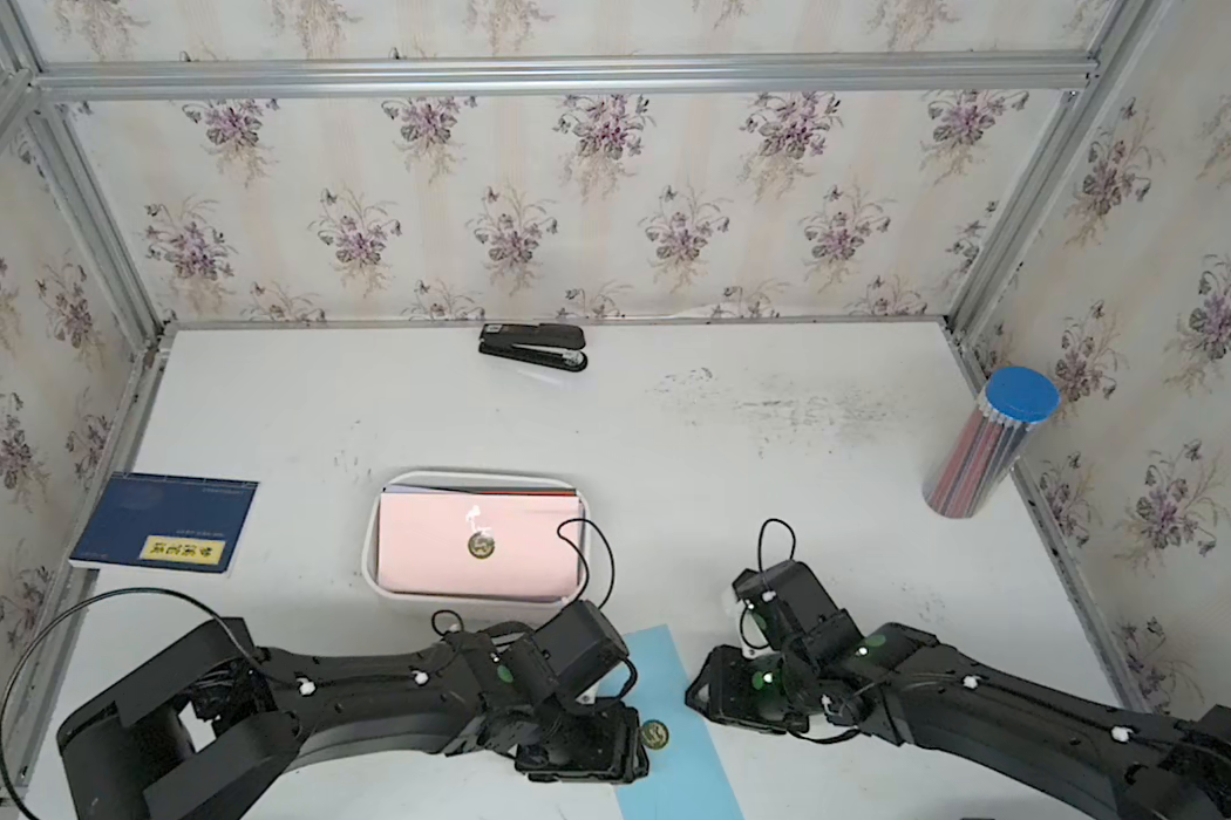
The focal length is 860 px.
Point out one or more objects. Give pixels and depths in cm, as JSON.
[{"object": "black stapler", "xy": [560, 344], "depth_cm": 118.6}, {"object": "blue-lidded pencil tube", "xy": [1015, 400], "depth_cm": 89.2}, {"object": "dark blue booklet", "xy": [143, 519], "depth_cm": 103.1}]
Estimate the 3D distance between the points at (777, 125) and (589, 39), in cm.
26.6
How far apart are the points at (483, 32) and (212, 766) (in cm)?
80.8
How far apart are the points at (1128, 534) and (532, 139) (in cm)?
82.5
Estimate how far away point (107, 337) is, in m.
1.176
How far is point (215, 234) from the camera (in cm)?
115.4
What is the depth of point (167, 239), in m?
1.152
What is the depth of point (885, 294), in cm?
125.3
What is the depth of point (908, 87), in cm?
101.6
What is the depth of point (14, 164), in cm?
97.4
